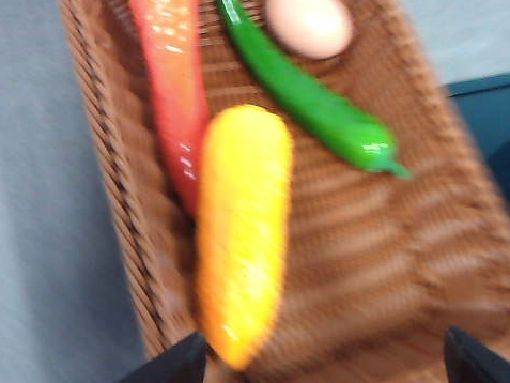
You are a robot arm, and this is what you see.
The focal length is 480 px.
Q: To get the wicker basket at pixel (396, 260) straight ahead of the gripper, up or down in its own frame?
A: Move down.
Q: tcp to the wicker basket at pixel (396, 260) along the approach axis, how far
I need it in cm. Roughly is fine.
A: Approx. 18 cm.
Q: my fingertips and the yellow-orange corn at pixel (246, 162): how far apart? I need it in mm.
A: Estimated at 154 mm.
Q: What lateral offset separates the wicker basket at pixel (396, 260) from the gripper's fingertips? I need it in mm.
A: About 43 mm to the right.
